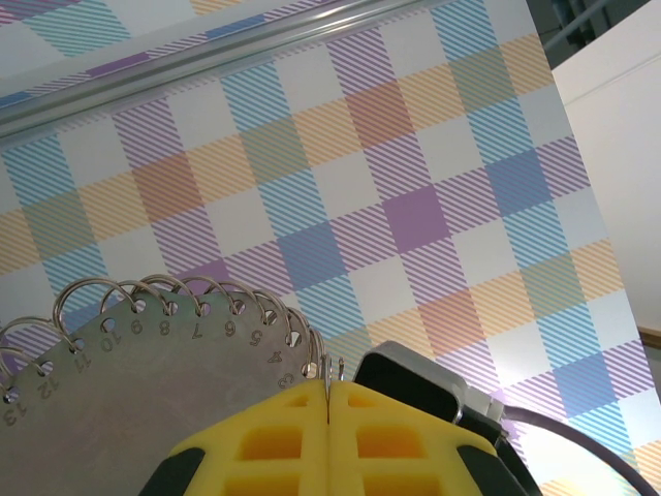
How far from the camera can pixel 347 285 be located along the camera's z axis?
25.32 inches

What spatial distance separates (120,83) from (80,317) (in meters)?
0.36

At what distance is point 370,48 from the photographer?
0.64 metres

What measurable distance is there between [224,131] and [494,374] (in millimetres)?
579

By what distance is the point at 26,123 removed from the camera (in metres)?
0.59

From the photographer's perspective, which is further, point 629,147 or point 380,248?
point 629,147

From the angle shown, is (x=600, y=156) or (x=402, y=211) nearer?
(x=402, y=211)

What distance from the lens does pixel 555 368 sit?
2.155ft

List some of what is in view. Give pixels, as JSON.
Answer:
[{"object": "keyring", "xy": [155, 413]}]

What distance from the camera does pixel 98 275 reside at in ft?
2.05

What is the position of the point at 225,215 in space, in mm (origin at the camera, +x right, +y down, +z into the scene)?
(-154, -53, 633)

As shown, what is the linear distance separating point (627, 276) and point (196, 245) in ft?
7.23

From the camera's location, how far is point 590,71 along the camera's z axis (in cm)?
187.8

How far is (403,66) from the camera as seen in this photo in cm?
64.0

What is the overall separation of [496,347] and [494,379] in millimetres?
53

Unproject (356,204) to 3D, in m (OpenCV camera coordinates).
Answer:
(0.051, -0.071, 0.641)

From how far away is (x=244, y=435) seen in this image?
0.228ft
